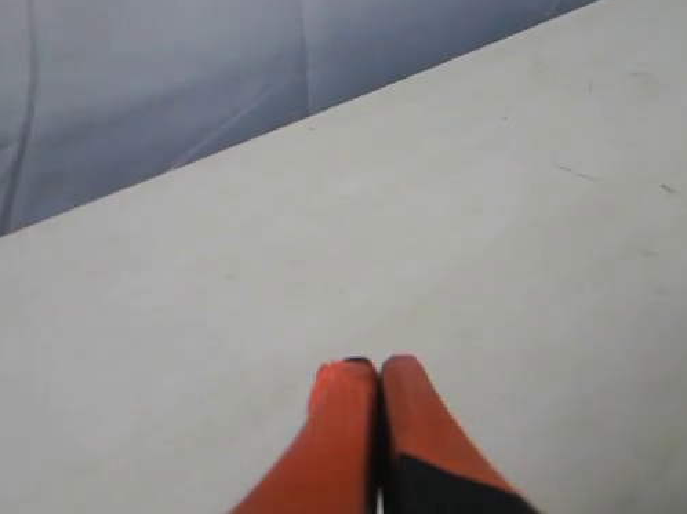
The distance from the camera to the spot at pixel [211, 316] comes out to 357mm.
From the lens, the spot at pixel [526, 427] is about 322mm away.
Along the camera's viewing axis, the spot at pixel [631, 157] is 443mm out.
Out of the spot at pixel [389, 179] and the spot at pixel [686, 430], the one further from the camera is the spot at pixel [389, 179].
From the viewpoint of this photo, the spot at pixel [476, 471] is 80mm away.
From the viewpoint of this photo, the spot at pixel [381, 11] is 493mm away.
